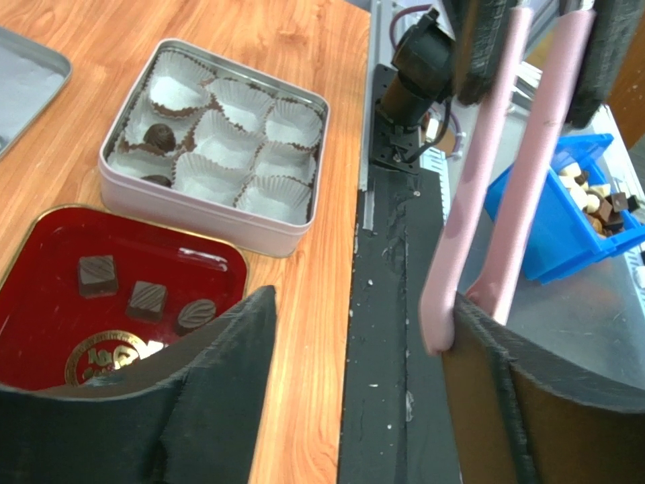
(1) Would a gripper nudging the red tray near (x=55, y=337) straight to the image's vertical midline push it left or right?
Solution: right
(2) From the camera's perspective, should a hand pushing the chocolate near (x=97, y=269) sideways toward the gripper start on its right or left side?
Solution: left
